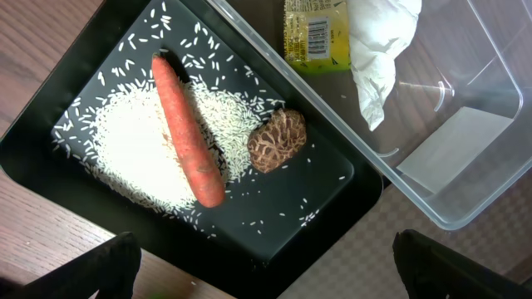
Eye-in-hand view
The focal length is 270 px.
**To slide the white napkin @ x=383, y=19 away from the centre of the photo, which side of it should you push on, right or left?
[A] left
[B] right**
A

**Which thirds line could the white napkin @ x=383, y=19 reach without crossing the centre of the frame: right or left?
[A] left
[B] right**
B

